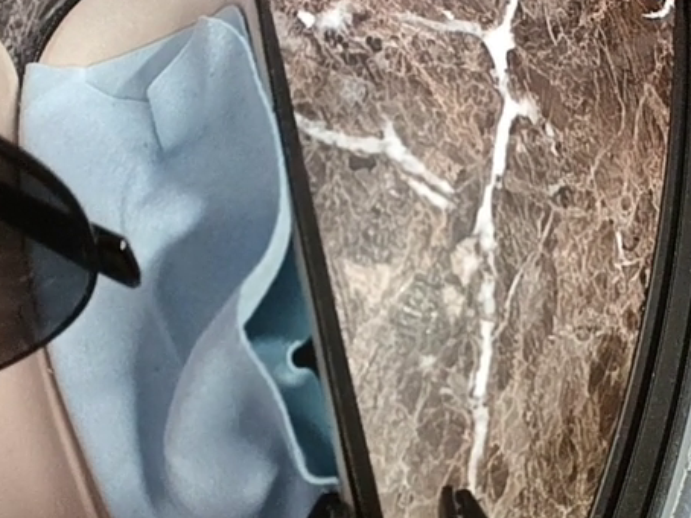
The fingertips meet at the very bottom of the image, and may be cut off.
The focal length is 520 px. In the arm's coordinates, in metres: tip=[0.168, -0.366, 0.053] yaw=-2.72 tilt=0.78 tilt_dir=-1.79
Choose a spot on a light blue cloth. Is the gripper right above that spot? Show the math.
Light blue cloth: pixel (203, 430)
Where the gripper would land: (316, 467)
Error right in the image ~ -0.035 m
Error up in the image ~ 0.018 m
Image right, in the arm's axes = (cos(yaw), sin(yaw)) = (cos(-2.72), sin(-2.72)) = (-0.912, -0.409)
Image up, in the arm's axes = (-sin(yaw), cos(yaw)) = (0.409, -0.912)
Move = error right * image right + error up * image up = -0.035 * (-0.912, -0.409) + 0.018 * (0.409, -0.912) = (0.039, -0.002) m
Goal = tip + move = (0.168, -0.366) + (0.039, -0.002) = (0.207, -0.368) m
Length of the move = sqrt(0.039**2 + (-0.002)**2) = 0.039 m
Lined up (within 0.02 m)? 0.039 >= 0.02, so no
